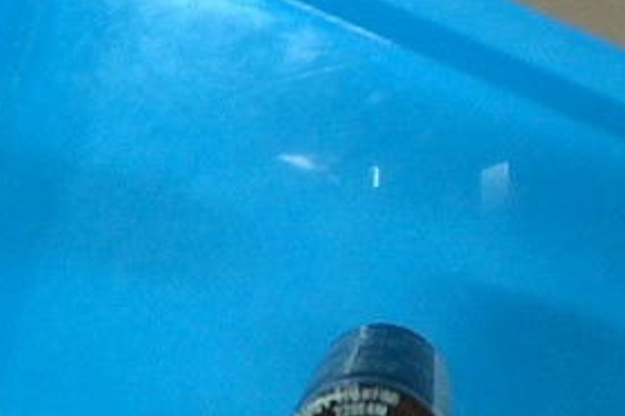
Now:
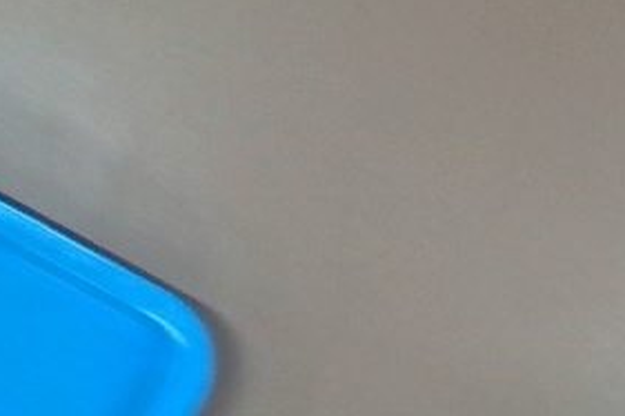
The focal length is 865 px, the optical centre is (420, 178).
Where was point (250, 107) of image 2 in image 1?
out of view
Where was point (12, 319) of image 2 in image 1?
out of view
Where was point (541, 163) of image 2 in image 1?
out of view
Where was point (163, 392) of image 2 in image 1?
out of view
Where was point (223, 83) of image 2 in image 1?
out of view
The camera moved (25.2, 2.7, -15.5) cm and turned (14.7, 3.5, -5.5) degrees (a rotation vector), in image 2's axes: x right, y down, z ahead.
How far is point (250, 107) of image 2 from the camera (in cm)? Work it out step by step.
Match in image 1: out of view, so can't triangulate
Depth by eye ≈ 44.9 cm
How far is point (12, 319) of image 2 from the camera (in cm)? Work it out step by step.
Match in image 1: out of view, so can't triangulate
Depth by eye ≈ 42.8 cm
